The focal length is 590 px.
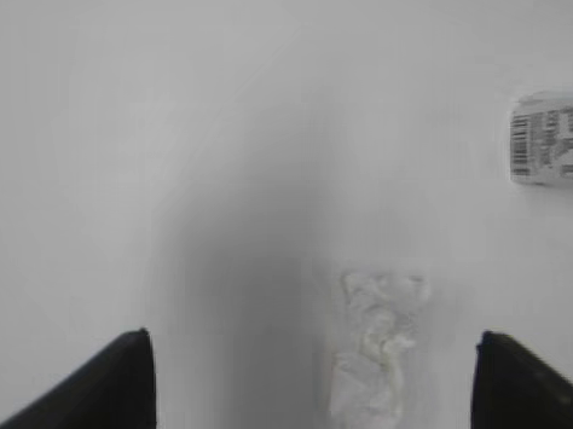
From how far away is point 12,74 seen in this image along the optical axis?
29.2 centimetres

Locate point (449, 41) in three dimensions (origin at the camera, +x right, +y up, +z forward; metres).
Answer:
(0.084, 0.090, 0.308)

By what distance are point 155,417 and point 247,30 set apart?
0.22 m

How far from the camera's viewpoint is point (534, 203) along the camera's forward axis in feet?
1.05

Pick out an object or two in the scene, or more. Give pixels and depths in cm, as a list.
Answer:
- crumpled tissue [374, 359]: 30.3 cm

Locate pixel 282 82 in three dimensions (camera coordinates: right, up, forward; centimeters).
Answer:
(-0.2, 6.7, 30.3)

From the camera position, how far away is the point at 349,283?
304mm

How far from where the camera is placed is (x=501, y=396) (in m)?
0.10

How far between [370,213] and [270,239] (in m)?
0.06

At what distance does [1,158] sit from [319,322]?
0.18m

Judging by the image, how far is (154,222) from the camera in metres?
0.30

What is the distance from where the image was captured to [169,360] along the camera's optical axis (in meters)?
0.31

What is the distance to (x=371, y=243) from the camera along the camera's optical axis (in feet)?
1.03

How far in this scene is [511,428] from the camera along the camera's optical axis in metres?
0.10

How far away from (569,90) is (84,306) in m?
0.28
